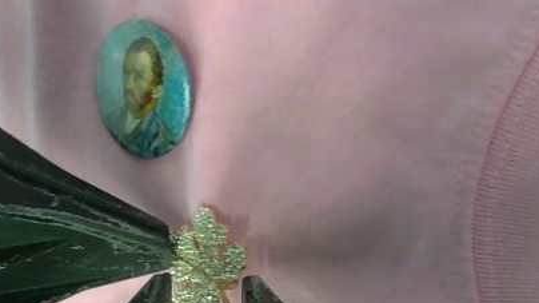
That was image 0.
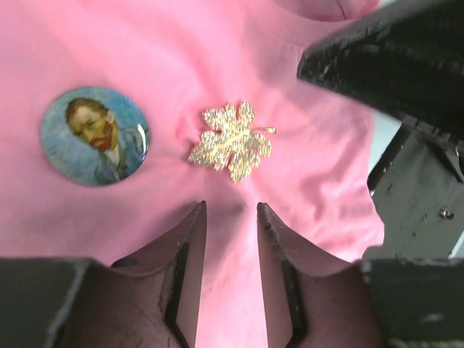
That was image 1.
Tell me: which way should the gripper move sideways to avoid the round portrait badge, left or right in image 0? right
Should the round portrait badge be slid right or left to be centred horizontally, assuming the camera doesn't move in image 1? right
